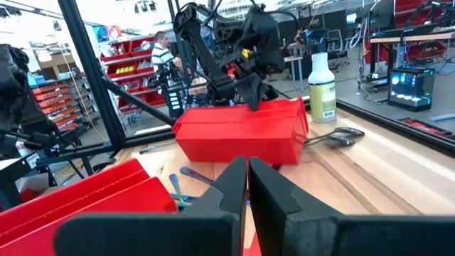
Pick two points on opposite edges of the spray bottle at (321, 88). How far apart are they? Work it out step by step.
Physical span ≈ 24.2 cm
Opposite edges: (318, 29), (324, 121)
Apparent span = √((324 − 318)² + (121 − 29)²) = 92 px
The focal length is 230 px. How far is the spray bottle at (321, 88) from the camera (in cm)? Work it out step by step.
Distance = focal length × physical span ÷ apparent span = 230 × 24.2 ÷ 92 = 60.5 cm
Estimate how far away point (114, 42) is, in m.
3.643
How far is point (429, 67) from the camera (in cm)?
280.9
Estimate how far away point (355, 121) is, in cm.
60.9
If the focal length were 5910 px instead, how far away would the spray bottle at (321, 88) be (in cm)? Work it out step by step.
Distance = focal length × physical span ÷ apparent span = 5910 × 24.2 ÷ 92 = 1554.6 cm
